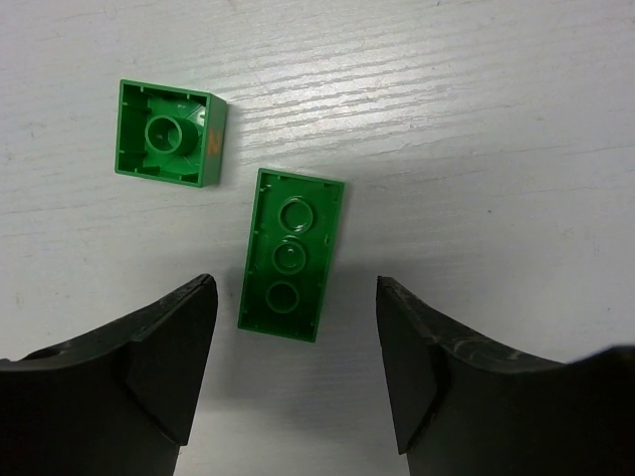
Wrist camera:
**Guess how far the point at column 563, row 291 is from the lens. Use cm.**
15.7

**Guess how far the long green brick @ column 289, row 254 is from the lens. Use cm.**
15.4

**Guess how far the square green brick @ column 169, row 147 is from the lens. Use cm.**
14.0

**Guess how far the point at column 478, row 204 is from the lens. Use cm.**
15.3

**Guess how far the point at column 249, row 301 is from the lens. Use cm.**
15.9

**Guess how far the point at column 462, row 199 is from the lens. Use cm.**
15.3

